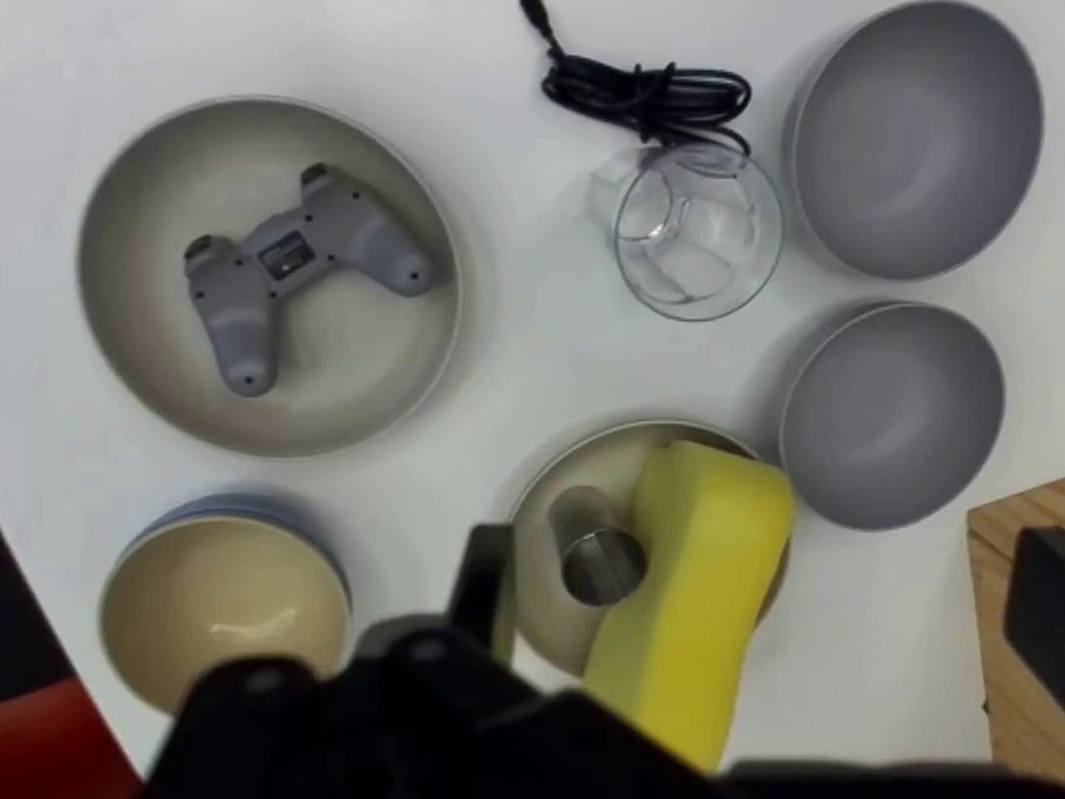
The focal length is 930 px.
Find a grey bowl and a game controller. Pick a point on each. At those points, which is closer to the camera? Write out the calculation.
Grey bowl: pixel (917, 121), depth ≈ 63.8 cm
Game controller: pixel (339, 231), depth ≈ 55.5 cm
Depths: 55.5 < 63.8
Closer to the camera: game controller
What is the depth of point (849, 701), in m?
0.831
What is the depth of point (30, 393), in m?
0.594
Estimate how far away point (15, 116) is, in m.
0.536
